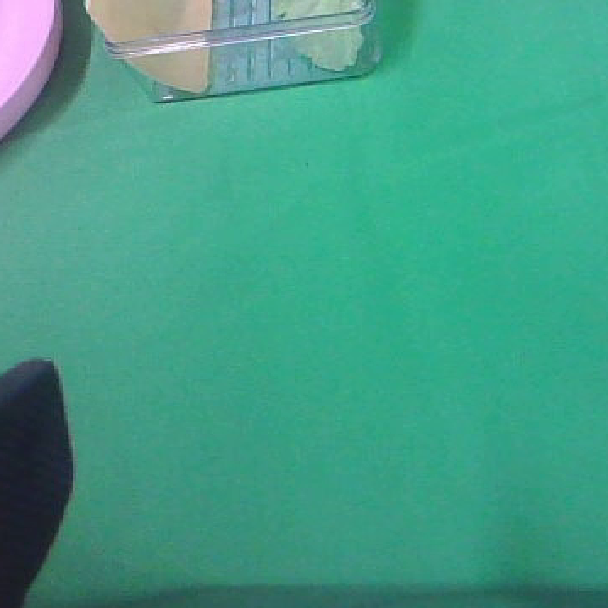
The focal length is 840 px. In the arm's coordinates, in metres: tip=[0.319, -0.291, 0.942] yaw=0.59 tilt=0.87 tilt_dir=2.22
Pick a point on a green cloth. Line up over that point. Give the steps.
Green cloth: at (381, 327)
Going straight down, the gripper lands at: (399, 559)
Gap right in the image ≈ -0.005 m
Gap up in the image ≈ 0.089 m
Image right, in the arm's axes = (cos(yaw), sin(yaw)) = (cos(0.59), sin(0.59)) = (0.831, 0.556)
Image up, in the arm's axes = (-sin(yaw), cos(yaw)) = (-0.556, 0.831)
Move = gap right × image right + gap up × image up = -0.005 × (0.831, 0.556) + 0.089 × (-0.556, 0.831) = (-0.054, 0.071) m
New position = tip + move = (0.319, -0.291) + (-0.054, 0.071) = (0.265, -0.220) m
Length of the move = √((-0.054)² + 0.071²) = 0.089 m
Lined up before the move (within 0.02 m)? 0.089 ≥ 0.02, so no
